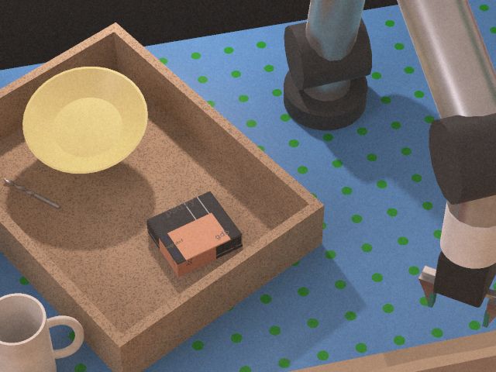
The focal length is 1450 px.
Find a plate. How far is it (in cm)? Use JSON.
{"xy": [84, 119], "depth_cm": 178.4}
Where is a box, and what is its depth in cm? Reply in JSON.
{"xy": [194, 233], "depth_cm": 171.6}
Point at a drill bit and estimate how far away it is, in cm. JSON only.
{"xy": [34, 194], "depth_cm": 178.0}
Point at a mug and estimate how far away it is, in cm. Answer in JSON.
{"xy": [22, 326], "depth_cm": 161.0}
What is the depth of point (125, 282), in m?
1.703
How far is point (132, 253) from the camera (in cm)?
173.0
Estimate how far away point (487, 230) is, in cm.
139.0
